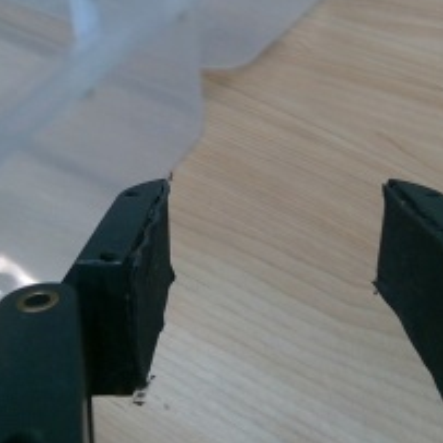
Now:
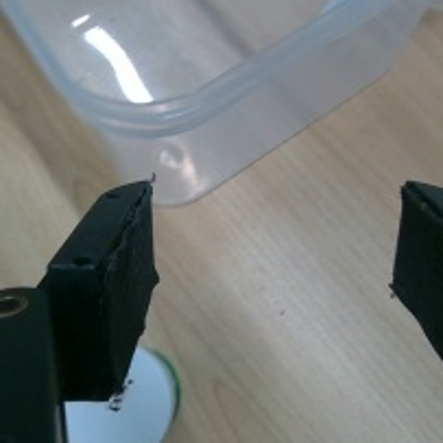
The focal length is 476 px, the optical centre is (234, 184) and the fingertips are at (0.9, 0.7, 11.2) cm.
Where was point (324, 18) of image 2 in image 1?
[54, 71]
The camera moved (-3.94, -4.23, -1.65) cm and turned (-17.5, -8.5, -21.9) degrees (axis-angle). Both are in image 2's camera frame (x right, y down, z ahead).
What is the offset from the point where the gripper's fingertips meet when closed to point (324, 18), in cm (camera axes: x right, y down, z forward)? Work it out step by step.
In image 1: (54, 71)
Lens distortion: small
With the camera's turn undone = (54, 71) rotated by (17.5, 8.5, 21.9) degrees = (199, -144)
Parallax in y = -144 - 18 = -162 px
Pixels from centre = -144 - 184 = -328 px
Depth = (focal length · move down - pixels from centre · move ahead) / parallax = (476 · (-4.23) - (-328) · (-1.65)) / (-162) = (-2013.48 - 541.2) / (-162) = -2554.68 / (-162) = 15.8 cm
Right of the camera = (x - centre x) · depth / focal length = (324 - 234) · 15.8 / 476 = 3.0 cm
Down from the camera = (y - centre y) · depth / focal length = (18 - 184) · 15.8 / 476 = -5.5 cm
From the fingertips = (right, down, depth) - fingertips = (3.0, -5.5, 15.8) - (0.9, 0.7, 11.2) = (2.1, -6.2, 4.6) cm
Would closing now pinch that exact spot? no
